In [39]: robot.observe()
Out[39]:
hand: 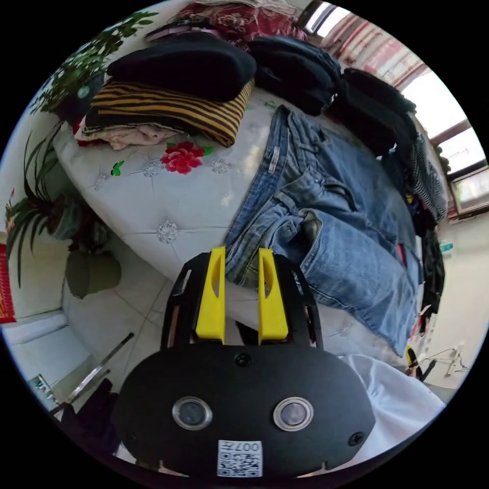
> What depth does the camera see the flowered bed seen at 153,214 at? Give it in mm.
Approximately 183 millimeters
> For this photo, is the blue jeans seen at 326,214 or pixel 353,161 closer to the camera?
The blue jeans seen at 326,214
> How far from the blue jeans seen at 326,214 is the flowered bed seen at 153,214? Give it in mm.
Approximately 262 millimeters
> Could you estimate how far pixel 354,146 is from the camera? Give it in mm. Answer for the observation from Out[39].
Approximately 305 millimeters
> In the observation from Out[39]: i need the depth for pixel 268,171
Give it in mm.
Approximately 230 millimeters
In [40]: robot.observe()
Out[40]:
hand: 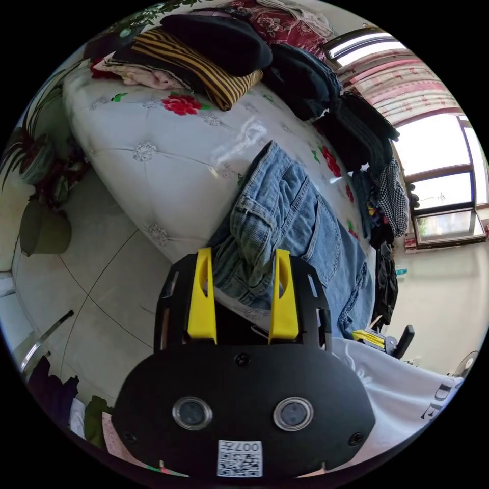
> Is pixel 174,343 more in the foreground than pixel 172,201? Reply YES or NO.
YES
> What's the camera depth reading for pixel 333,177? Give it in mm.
Approximately 422 millimeters
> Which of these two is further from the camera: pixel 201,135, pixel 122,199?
Pixel 201,135
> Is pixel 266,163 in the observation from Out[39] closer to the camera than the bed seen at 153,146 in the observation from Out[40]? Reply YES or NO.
NO
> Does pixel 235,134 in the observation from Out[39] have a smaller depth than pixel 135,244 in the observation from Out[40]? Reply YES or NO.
YES
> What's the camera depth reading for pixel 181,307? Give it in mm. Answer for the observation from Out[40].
Approximately 70 millimeters
